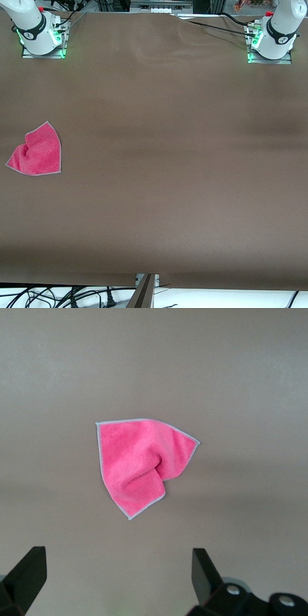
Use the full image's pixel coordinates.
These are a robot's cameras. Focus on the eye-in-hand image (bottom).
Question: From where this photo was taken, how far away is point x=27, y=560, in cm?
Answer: Around 12.5cm

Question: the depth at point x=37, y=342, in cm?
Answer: Around 47.6cm

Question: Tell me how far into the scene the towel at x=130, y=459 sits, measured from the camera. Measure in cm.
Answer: Around 52.6cm

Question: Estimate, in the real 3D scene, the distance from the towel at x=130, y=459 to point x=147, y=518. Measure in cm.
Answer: Around 14.4cm

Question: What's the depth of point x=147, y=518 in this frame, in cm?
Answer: Around 56.4cm

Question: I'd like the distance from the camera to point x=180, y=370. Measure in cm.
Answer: Around 50.4cm

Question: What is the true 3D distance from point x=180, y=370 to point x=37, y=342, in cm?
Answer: Around 29.0cm

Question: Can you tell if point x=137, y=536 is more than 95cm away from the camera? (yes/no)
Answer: No

